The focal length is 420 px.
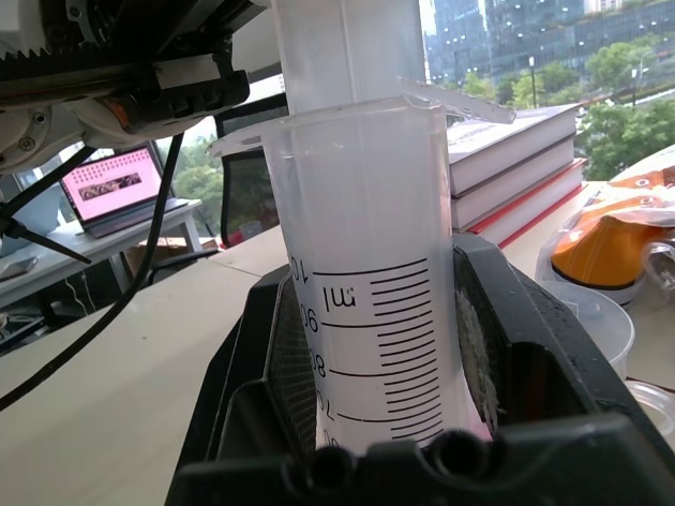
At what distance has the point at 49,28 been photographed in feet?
0.378

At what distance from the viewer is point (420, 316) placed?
83 millimetres

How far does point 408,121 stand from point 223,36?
71 mm

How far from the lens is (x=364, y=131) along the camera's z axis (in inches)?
2.84

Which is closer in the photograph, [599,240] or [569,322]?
[569,322]

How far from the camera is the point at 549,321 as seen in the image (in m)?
0.065

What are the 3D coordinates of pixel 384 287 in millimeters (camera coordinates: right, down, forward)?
(9, 6, 79)

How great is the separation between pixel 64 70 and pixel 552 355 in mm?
117

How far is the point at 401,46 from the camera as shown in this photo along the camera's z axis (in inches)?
2.97

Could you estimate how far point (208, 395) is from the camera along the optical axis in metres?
0.063

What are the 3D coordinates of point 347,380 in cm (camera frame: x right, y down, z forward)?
(0.2, 2.6, 8.6)

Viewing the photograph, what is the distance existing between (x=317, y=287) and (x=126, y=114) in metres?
0.075

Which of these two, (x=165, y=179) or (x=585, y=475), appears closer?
(x=585, y=475)

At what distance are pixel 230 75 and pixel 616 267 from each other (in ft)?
1.024

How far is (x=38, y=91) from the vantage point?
3.93 inches

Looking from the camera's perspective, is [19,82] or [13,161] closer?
[19,82]

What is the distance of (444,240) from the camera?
0.083 m
